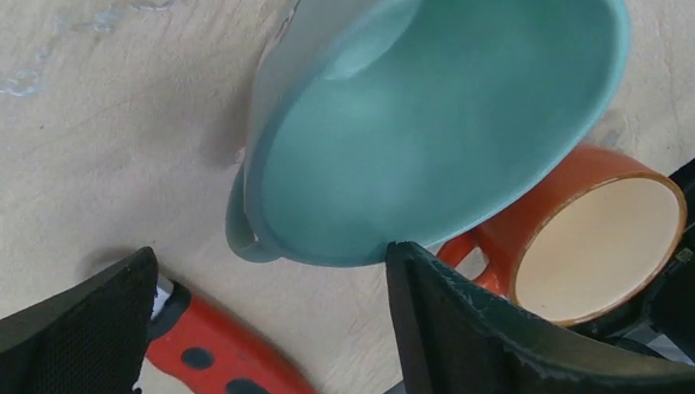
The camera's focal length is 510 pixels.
The picture puts the spot at pixel (440,152) at a depth of 15.5 cm.
The distance from the camera to the spot at pixel (344,253) comes out to 14.3 cm.
The camera's distance to the spot at pixel (451,214) is greater than its distance to the spot at pixel (438,292) by 4.6 cm.
The spot at pixel (389,195) and the spot at pixel (131,296) differ in depth, and the closer of them is the spot at pixel (131,296).
The camera depth at the spot at pixel (206,353) is 20.5 cm.
